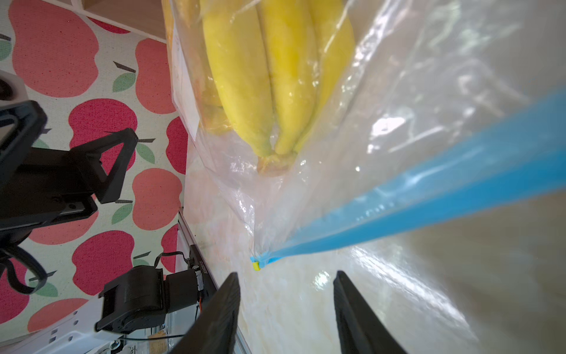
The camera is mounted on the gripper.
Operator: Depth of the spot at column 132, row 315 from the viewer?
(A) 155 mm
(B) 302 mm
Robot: B
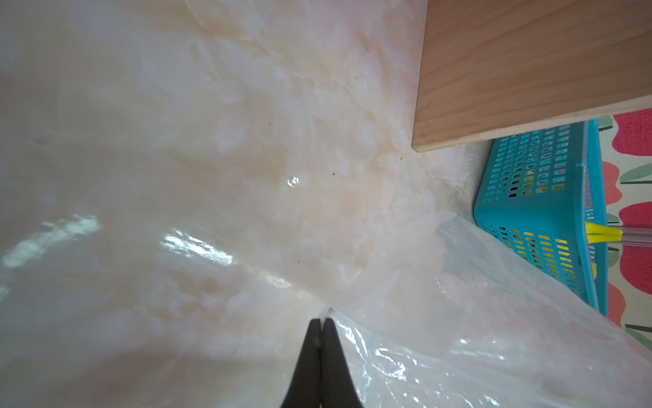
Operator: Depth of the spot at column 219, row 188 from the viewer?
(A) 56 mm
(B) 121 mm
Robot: B
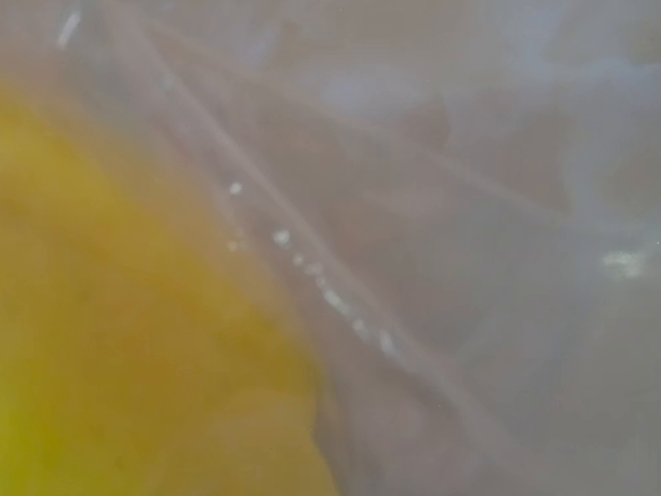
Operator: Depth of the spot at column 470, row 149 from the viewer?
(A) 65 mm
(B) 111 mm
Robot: B
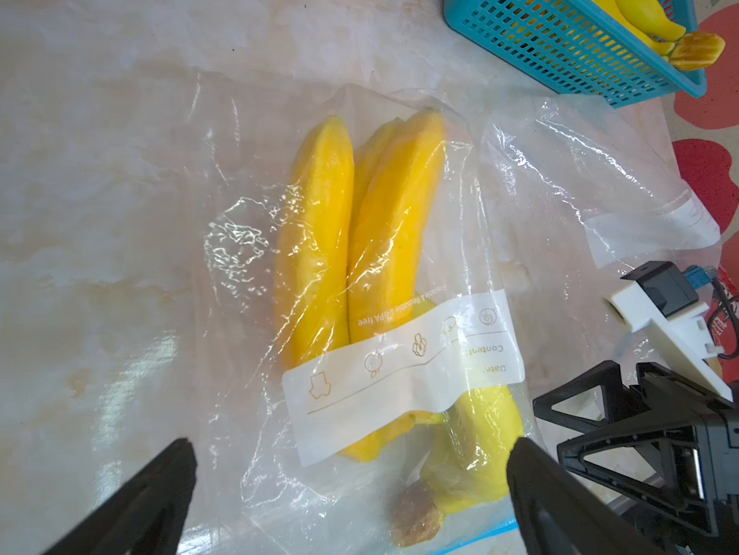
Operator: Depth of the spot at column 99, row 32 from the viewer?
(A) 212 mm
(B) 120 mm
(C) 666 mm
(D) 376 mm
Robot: A
